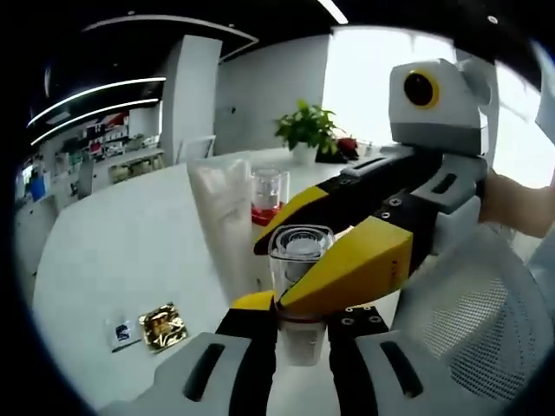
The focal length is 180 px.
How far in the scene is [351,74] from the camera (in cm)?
176.0

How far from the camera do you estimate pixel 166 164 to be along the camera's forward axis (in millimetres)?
2168

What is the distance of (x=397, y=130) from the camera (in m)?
0.11

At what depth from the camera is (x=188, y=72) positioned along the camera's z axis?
5.212 ft

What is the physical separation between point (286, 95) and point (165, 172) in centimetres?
211.3

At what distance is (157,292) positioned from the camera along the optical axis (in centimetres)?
19.5

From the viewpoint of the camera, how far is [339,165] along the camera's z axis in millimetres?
1076

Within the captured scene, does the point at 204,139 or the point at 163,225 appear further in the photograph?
the point at 204,139

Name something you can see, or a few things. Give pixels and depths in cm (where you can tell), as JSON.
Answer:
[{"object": "clear bottle", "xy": [296, 270]}, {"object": "white tube", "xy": [227, 217], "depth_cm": 13.1}, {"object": "mesh chair", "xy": [486, 321]}, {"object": "clear square cap", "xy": [301, 247]}, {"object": "white table", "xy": [121, 251]}, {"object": "gold sachet", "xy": [162, 322], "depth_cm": 15.6}]

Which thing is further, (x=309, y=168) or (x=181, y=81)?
(x=181, y=81)

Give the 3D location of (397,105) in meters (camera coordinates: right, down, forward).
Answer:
(0.072, -0.077, 0.099)

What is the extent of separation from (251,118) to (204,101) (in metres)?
0.81

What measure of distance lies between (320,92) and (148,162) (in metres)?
3.29

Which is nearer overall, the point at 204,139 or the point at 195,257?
the point at 195,257

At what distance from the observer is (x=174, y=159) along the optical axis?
2064 millimetres

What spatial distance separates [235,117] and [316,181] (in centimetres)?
265.8

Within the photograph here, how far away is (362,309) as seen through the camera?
8.1 centimetres

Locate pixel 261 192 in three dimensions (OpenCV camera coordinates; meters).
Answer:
(-0.031, -0.019, 0.164)
